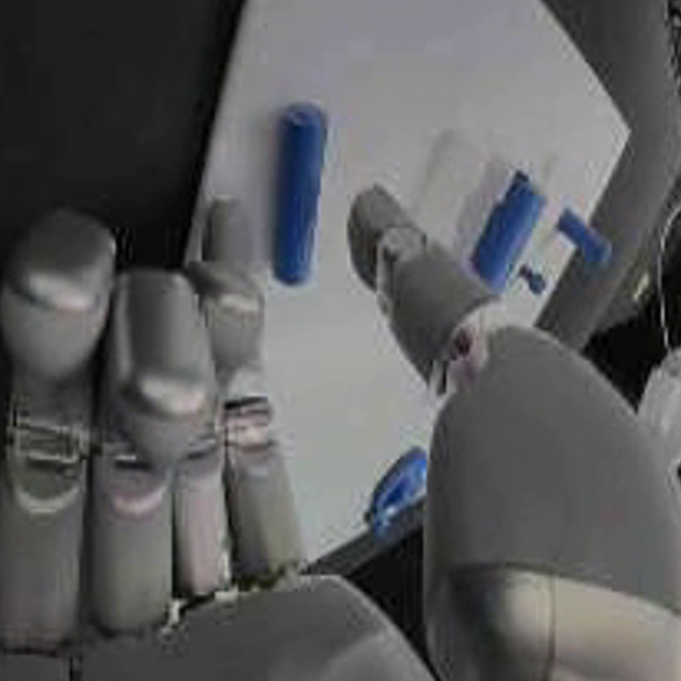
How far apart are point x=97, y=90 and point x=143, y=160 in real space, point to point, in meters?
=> roughly 0.024 m
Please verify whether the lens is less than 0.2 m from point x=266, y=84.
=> yep
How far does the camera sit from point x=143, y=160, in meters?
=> roughly 0.127 m
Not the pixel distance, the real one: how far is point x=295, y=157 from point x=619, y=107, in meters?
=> roughly 0.325 m
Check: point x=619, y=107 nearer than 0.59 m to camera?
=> yep
